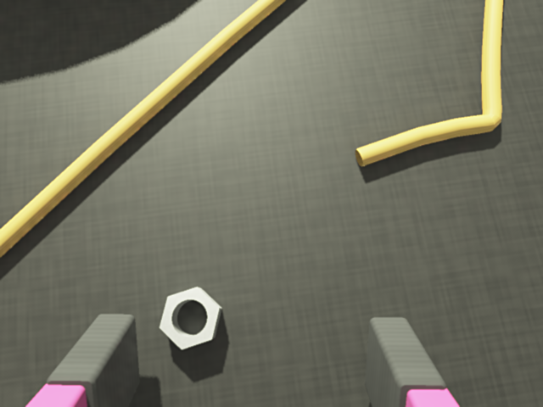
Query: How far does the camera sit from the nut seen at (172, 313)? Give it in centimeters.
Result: 10.2 centimeters
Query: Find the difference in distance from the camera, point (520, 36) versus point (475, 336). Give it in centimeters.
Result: 2.2 centimeters
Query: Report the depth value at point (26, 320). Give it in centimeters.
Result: 10.7 centimeters
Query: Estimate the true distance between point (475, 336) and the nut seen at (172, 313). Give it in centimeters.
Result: 7.7 centimeters
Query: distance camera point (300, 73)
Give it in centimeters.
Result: 12.6 centimeters
